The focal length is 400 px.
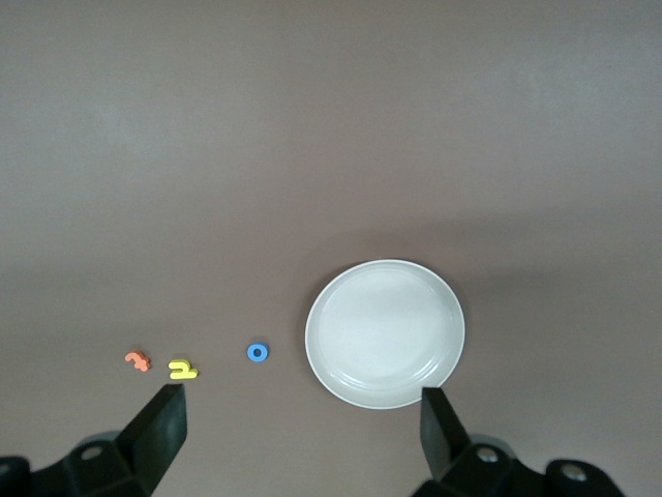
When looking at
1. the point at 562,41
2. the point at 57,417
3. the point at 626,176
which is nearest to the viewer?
the point at 562,41

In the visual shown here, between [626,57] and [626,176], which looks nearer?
[626,57]

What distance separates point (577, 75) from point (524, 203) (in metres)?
0.16

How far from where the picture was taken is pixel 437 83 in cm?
45.4

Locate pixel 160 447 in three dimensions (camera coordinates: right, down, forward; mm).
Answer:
(-55, 63, 127)

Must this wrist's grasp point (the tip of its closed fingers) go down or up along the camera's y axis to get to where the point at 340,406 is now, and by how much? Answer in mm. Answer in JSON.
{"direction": "down", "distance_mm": 151}

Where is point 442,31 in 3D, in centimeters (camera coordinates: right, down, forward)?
(12.1, -24.4, 44.3)

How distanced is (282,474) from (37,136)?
1.735 ft

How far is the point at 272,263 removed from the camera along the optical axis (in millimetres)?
492

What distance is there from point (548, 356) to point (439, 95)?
0.37 m

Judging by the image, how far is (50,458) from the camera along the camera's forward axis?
540 mm

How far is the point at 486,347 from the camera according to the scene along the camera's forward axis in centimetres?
52.7

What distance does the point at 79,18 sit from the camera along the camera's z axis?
1.403ft

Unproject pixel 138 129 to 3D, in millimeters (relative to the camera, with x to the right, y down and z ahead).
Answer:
(-223, -137, 453)

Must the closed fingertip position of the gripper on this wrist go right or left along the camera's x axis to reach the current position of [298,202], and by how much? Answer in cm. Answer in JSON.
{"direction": "left", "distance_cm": 3.1}

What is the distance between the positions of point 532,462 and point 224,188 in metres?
0.57

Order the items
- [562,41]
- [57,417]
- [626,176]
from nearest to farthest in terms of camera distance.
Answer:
1. [562,41]
2. [626,176]
3. [57,417]

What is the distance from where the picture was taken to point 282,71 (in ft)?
1.46

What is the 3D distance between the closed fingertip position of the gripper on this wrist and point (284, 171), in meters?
0.34

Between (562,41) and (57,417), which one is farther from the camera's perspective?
(57,417)

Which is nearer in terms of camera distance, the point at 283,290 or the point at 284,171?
the point at 284,171

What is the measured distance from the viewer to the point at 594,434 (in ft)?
1.84

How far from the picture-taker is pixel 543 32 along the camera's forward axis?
447 millimetres

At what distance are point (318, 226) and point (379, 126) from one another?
13.6 centimetres

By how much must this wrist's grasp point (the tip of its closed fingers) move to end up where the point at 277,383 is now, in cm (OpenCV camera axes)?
(-6.3, 11.6, 36.4)

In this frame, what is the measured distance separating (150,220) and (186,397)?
0.24m

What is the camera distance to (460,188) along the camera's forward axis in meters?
0.48
